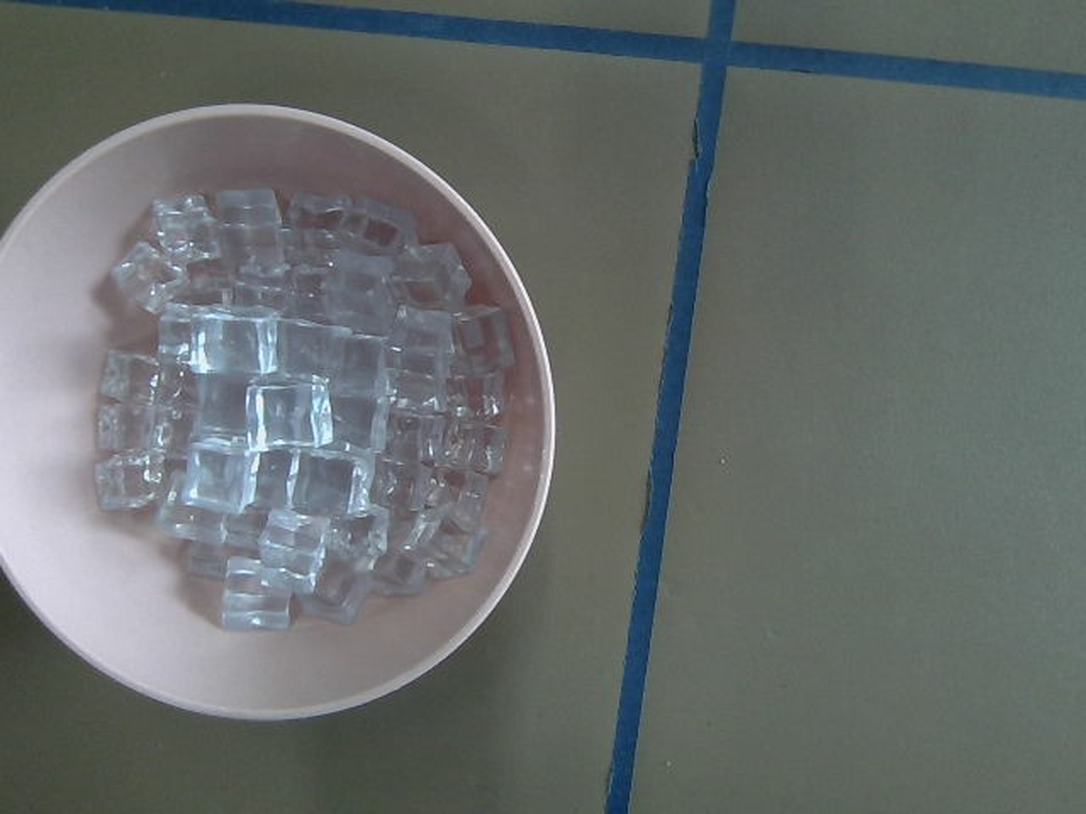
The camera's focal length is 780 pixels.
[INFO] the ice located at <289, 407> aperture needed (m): 0.032
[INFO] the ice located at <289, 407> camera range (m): 0.297
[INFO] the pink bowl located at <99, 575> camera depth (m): 0.295
